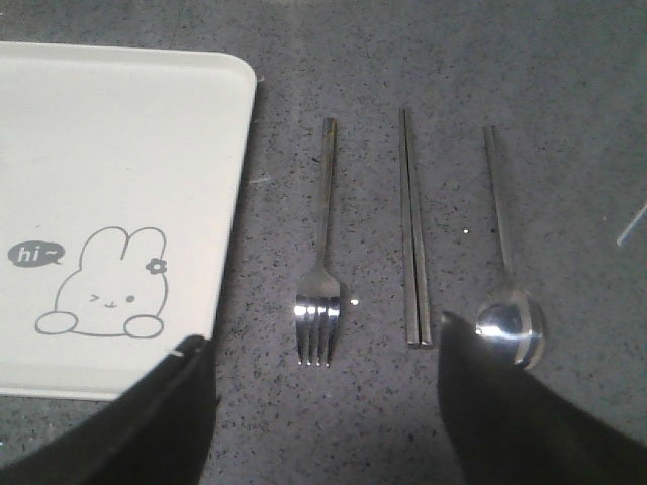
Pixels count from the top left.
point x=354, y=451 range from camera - 23.7cm.
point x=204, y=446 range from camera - 10.6cm.
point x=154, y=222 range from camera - 30.8cm.
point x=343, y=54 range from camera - 41.4cm.
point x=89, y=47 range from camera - 39.3cm.
